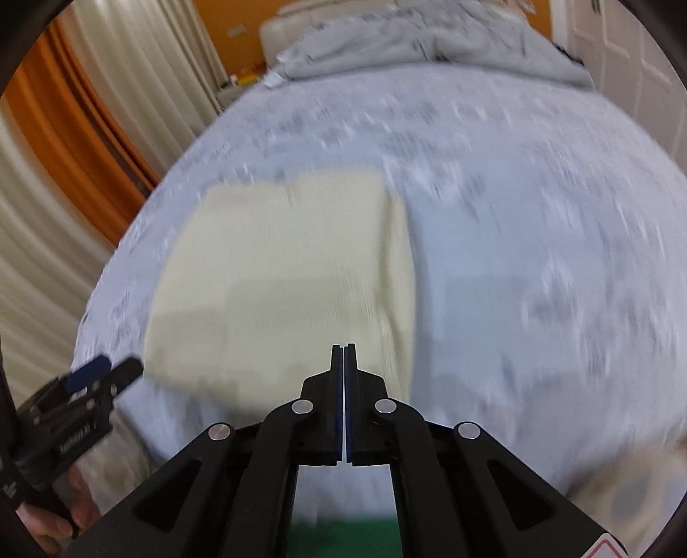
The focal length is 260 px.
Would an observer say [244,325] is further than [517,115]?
No

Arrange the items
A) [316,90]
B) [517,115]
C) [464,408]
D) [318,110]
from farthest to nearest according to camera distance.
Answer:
[316,90] > [318,110] > [517,115] > [464,408]

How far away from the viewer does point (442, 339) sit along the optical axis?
21.2 centimetres

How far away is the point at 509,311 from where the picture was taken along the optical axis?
0.683 feet

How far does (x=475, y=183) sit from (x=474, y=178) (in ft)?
0.03

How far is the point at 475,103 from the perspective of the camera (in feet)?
1.46

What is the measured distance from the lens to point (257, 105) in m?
0.73

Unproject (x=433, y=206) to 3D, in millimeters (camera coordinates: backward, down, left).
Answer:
(-290, -96, -104)

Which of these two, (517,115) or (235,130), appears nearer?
(517,115)

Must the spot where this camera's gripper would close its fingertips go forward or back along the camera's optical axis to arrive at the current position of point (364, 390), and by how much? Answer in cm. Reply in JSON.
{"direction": "back", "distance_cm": 4.1}

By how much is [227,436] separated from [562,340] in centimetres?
26.0

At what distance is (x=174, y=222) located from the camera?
416 millimetres

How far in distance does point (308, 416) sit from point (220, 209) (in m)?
0.28

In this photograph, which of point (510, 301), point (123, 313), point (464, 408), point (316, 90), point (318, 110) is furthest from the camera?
point (316, 90)

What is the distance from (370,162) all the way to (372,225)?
0.19 m

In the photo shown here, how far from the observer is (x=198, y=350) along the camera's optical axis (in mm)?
192

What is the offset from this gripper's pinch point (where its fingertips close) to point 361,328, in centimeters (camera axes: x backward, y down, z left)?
(-5.3, -0.9, -1.1)

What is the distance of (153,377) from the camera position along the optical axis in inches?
7.33

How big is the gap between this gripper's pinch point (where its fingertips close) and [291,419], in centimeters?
6.2

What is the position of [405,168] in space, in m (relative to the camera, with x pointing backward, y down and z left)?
(-0.342, -0.169, -0.086)

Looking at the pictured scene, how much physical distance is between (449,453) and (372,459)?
0.074 ft

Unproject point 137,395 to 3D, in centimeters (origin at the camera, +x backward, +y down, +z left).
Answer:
(-24.4, 13.7, 26.7)

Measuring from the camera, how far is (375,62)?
0.71 metres

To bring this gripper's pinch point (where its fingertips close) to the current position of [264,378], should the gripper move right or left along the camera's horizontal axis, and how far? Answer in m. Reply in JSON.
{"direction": "left", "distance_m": 0.059}

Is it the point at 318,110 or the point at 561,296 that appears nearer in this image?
the point at 561,296

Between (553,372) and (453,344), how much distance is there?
10.0 centimetres

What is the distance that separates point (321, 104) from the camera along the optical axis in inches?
22.43
